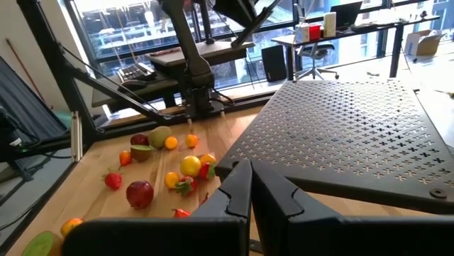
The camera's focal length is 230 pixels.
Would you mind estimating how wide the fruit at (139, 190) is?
4.5 centimetres.
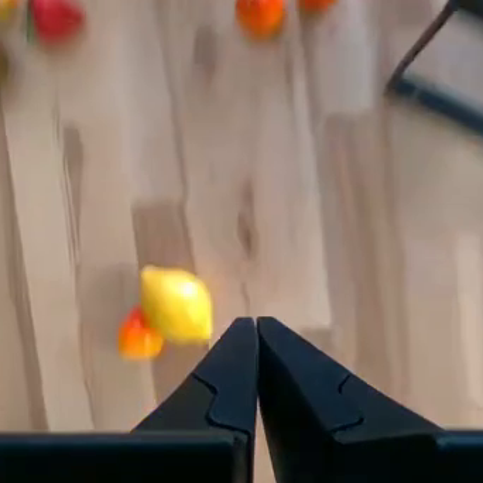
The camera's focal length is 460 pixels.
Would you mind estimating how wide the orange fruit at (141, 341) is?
2.6 centimetres.
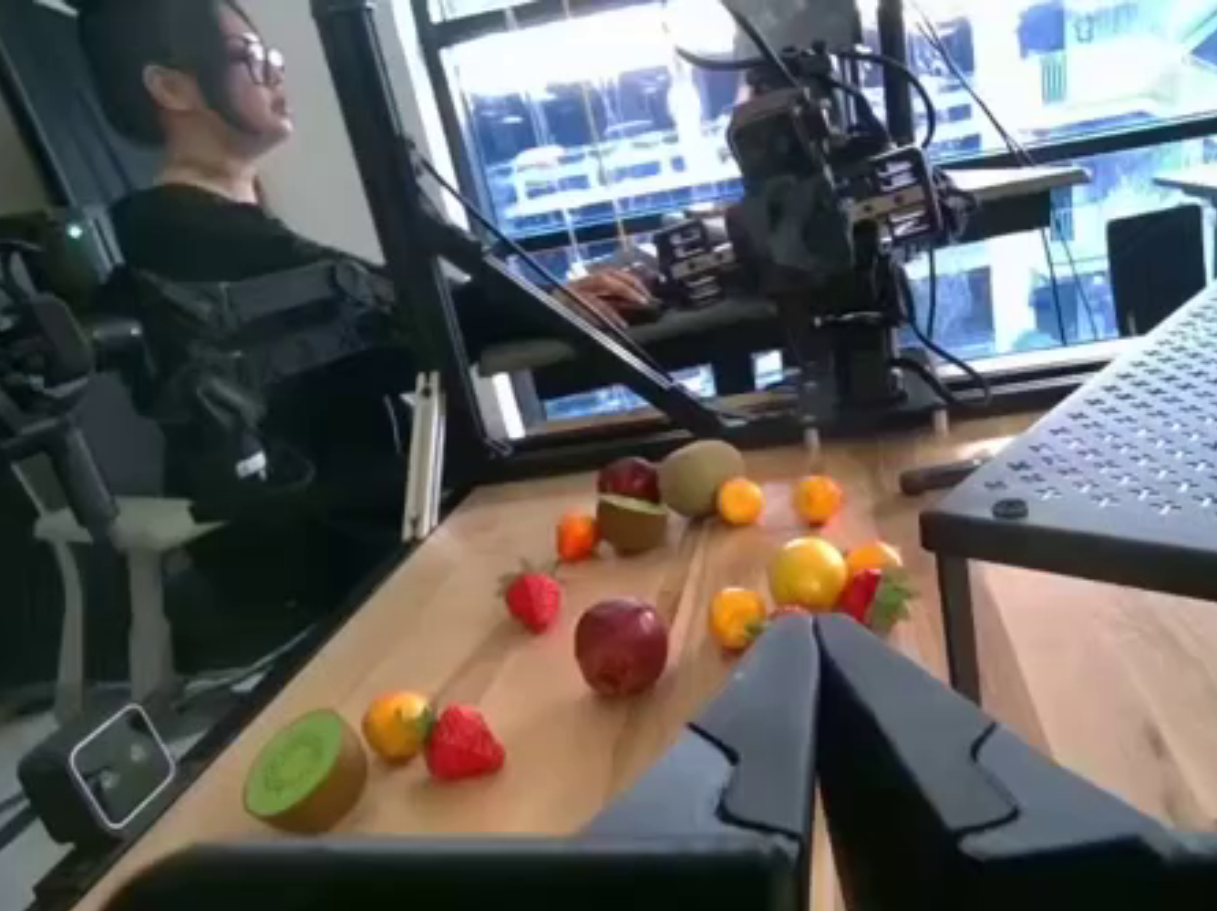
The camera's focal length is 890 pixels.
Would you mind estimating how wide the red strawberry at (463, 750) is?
2.9 centimetres.
